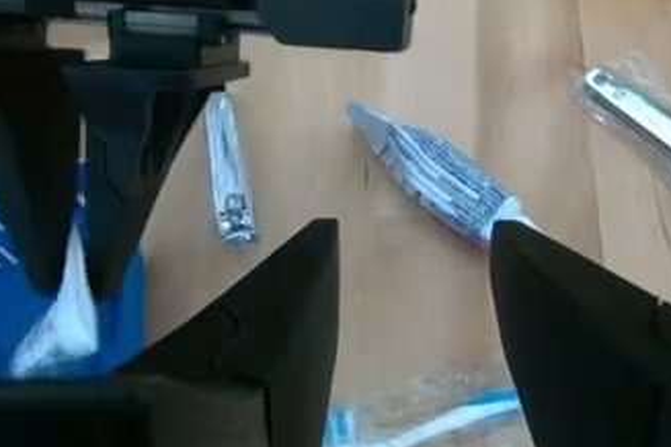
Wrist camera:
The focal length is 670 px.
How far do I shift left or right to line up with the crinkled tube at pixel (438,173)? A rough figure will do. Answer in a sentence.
My estimate is 2 centimeters right.
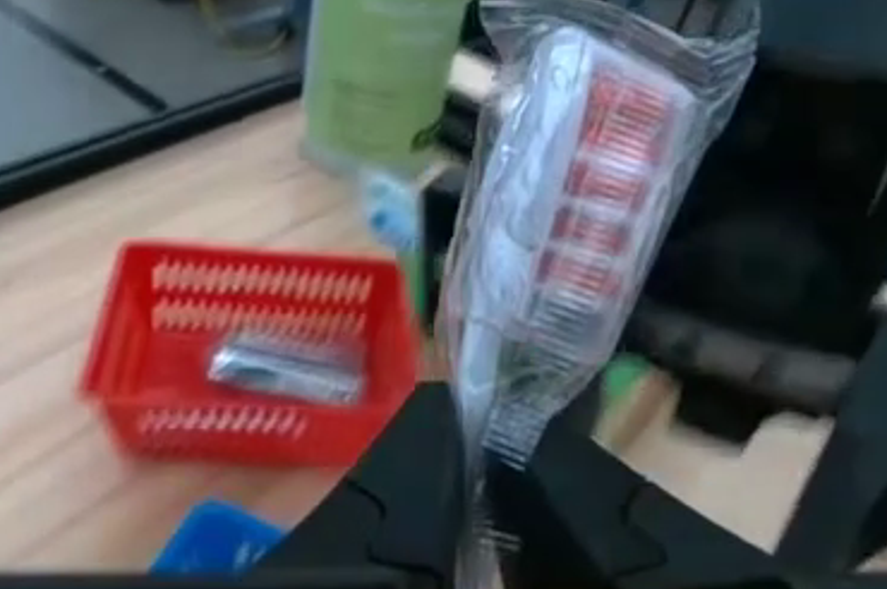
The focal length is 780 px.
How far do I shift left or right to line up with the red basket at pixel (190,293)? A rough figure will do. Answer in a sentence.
My estimate is 13 centimeters left.
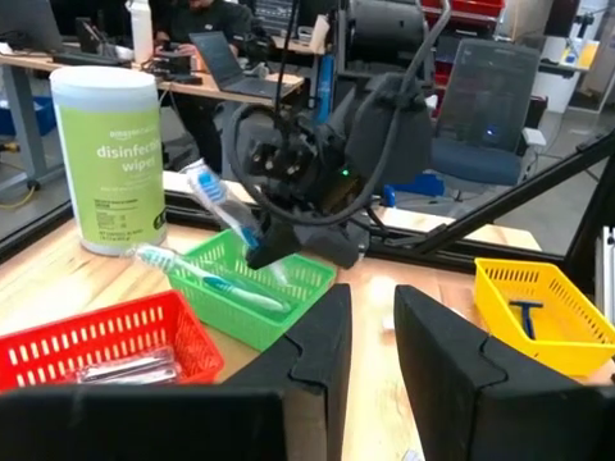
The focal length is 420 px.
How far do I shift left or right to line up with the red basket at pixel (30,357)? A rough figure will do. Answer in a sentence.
My estimate is 26 centimeters left.
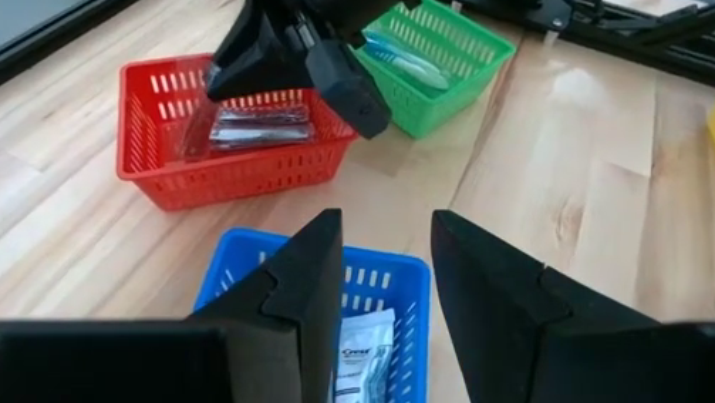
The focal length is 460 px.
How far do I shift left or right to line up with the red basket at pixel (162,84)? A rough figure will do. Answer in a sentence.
My estimate is 15 centimeters left.
